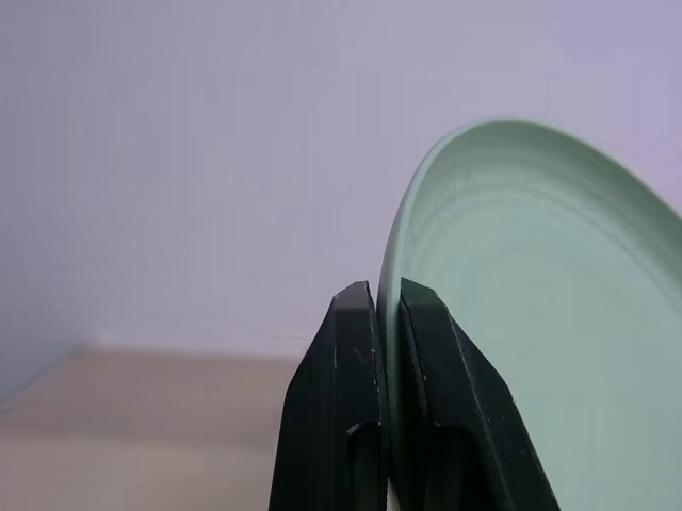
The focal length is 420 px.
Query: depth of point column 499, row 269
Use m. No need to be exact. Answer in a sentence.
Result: The z-distance from the camera to point column 499, row 269 is 0.14 metres.
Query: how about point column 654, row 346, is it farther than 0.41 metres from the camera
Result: no
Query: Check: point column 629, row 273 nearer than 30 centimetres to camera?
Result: yes
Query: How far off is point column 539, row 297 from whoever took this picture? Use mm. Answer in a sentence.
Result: Relative to the camera, point column 539, row 297 sits at a depth of 145 millimetres.
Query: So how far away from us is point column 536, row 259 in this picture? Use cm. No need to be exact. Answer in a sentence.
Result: Along the camera's viewing axis, point column 536, row 259 is 15 centimetres out.
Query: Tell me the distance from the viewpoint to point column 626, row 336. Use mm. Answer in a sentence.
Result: The camera is separated from point column 626, row 336 by 161 millimetres.
